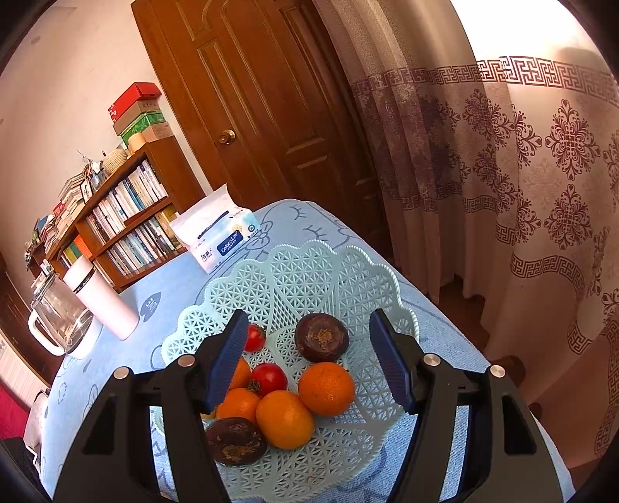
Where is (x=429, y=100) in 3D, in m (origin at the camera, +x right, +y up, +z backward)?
(0.367, 0.459, -0.537)

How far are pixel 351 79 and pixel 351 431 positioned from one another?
2.954 feet

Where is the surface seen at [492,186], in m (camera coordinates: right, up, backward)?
(0.554, 0.200, -0.531)

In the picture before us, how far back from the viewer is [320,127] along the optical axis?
95.8 cm

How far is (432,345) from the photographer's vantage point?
0.502ft

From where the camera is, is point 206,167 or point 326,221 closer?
point 326,221

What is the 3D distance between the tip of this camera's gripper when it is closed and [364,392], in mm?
70

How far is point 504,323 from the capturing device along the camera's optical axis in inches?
17.94

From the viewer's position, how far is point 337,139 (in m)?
0.99

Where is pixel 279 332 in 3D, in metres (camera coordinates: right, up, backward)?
(-0.027, -0.077, -0.222)

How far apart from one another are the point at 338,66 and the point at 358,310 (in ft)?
3.48

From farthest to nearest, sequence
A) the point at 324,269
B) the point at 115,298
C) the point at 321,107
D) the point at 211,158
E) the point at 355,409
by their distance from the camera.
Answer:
the point at 211,158 > the point at 321,107 > the point at 115,298 > the point at 324,269 > the point at 355,409

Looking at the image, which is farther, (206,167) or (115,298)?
(206,167)

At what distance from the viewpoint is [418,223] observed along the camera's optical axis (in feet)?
2.46

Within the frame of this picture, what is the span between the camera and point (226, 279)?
0.778 ft

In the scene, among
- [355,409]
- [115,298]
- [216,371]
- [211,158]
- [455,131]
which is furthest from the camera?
[211,158]

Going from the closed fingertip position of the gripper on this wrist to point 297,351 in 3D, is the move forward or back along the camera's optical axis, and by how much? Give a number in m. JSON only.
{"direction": "forward", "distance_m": 0.066}

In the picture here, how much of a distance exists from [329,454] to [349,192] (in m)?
1.11

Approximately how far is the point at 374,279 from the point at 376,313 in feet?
0.22

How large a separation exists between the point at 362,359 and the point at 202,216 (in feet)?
1.14

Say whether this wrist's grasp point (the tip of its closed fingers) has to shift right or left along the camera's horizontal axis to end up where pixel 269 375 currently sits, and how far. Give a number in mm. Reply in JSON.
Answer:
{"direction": "left", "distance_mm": 29}

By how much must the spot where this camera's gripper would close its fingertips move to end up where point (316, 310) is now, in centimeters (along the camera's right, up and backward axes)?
(0.8, -1.6, -8.7)

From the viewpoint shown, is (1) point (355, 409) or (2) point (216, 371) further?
(1) point (355, 409)

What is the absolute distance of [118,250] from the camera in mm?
1112

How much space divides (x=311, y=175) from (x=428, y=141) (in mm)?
618

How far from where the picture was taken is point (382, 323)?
0.10 metres

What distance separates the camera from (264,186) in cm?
110.6
